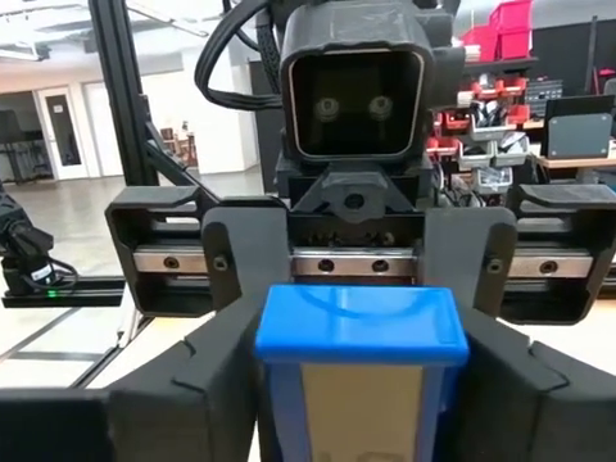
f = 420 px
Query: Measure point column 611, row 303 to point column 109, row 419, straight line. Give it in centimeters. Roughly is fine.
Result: Around 60 cm
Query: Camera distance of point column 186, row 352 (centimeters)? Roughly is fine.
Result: Around 7 cm
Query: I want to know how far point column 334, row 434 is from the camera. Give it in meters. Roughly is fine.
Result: Around 0.08 m
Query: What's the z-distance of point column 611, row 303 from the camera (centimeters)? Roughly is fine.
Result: Around 49 cm
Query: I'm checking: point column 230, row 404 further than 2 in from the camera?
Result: Yes
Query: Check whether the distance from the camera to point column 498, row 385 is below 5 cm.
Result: No
